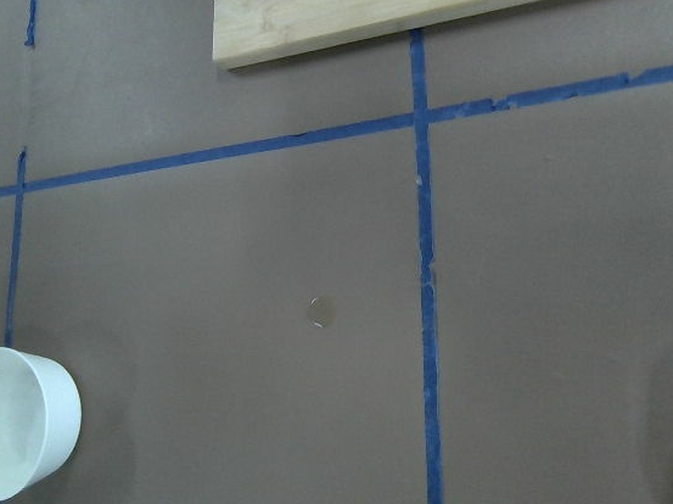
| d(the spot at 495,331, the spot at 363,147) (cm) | 16.0 |
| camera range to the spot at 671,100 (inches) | 13.1 |
